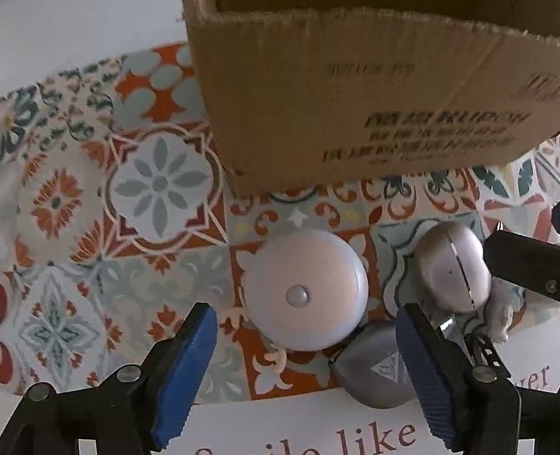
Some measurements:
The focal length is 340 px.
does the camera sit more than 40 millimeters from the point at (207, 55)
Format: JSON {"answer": true}
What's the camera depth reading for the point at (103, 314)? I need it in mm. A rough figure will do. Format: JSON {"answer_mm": 202}
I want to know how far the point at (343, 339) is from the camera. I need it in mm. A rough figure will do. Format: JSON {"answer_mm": 199}
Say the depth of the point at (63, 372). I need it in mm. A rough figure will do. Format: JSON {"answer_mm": 189}
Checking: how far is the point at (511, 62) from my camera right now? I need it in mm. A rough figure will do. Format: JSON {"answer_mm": 98}
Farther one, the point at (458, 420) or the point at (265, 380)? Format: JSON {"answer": "point at (265, 380)"}
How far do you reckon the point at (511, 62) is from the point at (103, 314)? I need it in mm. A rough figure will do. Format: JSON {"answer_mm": 269}
